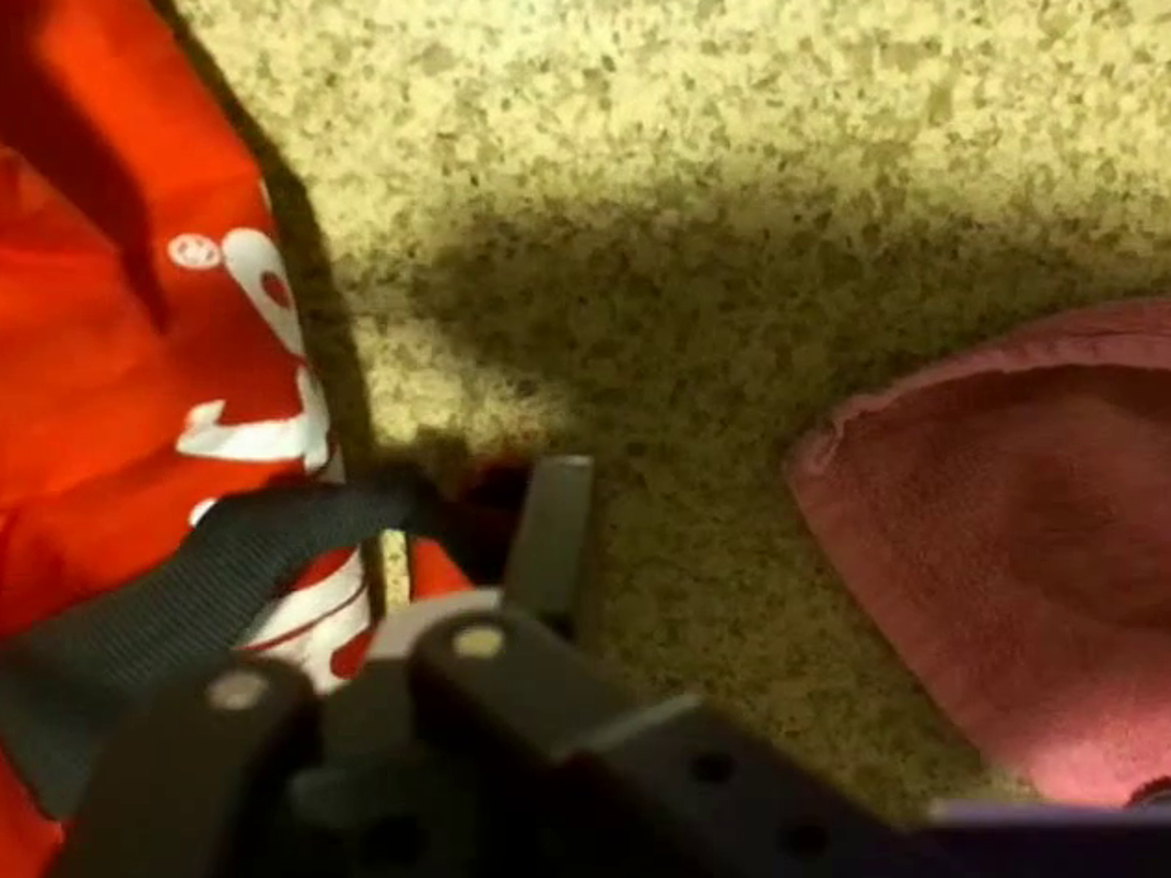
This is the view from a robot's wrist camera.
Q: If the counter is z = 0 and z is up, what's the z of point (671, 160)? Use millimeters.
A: 0
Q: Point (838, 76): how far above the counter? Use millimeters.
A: 0
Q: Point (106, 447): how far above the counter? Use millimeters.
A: 96
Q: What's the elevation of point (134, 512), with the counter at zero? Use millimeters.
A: 92
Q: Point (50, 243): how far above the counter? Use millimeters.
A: 108
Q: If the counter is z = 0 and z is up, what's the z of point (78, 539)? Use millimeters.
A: 96
